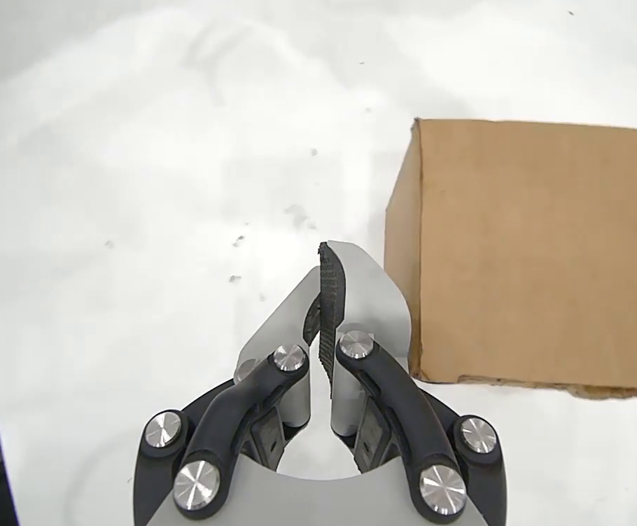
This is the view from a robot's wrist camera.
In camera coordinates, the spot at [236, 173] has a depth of 20 cm.
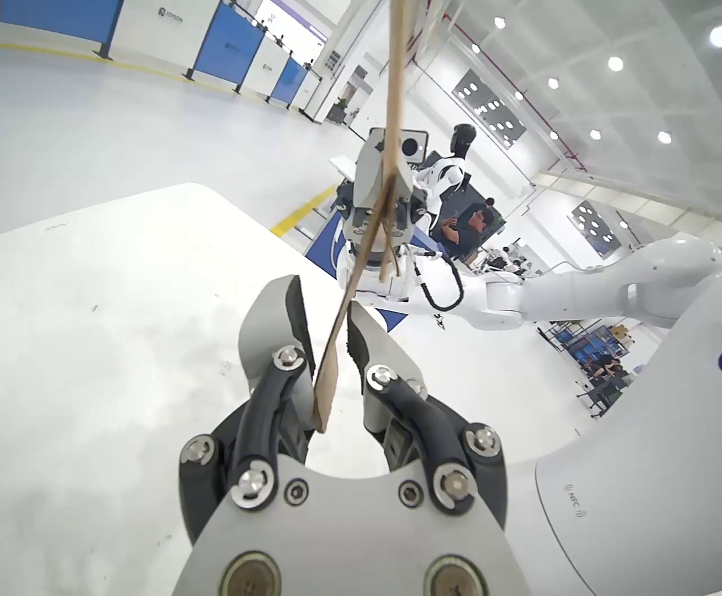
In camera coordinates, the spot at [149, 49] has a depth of 264 cm.
